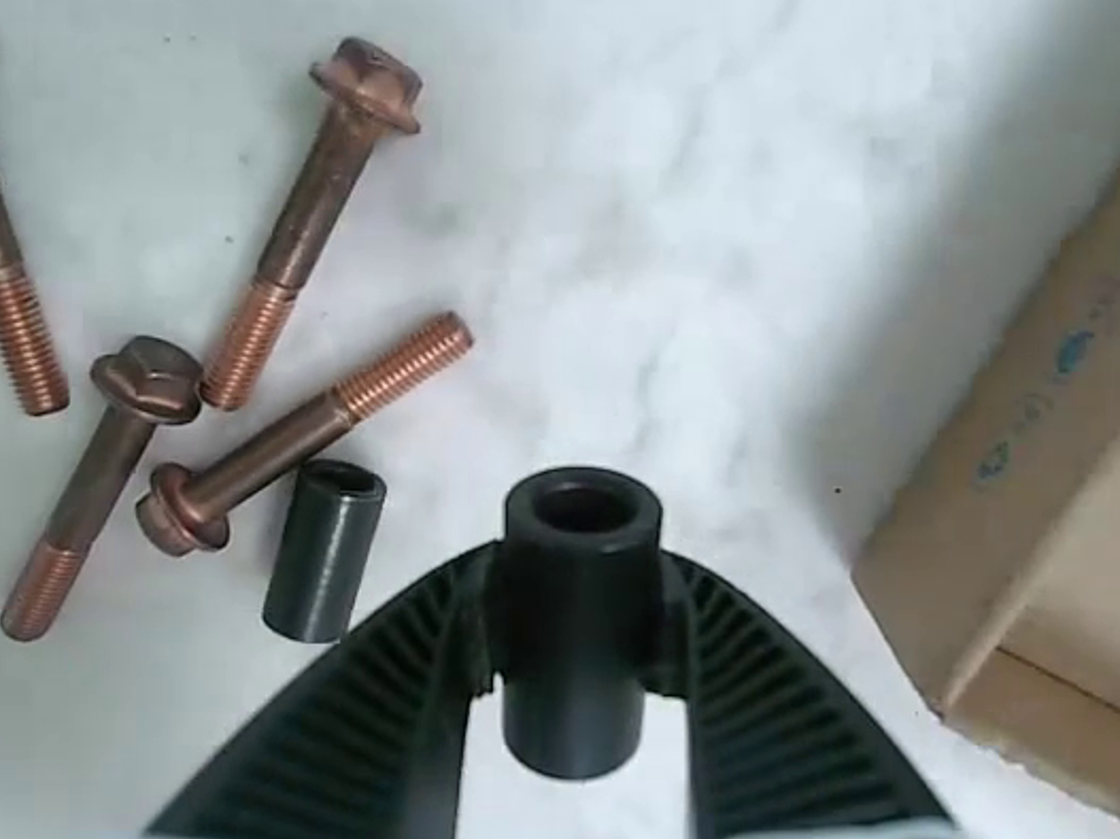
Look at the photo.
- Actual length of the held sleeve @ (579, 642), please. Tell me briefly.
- 4.2 cm.
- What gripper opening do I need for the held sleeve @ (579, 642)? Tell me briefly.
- Looks like 2.0 cm.
